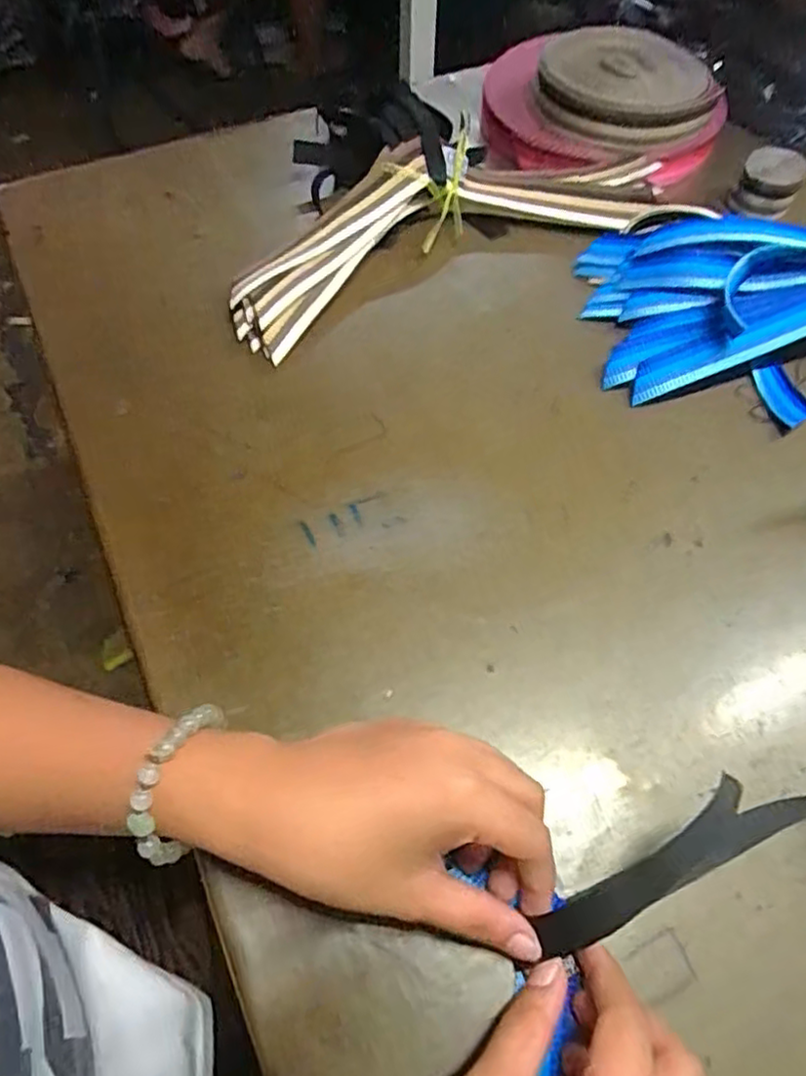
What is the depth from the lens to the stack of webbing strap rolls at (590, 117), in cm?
53.9
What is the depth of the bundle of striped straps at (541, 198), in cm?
48.1
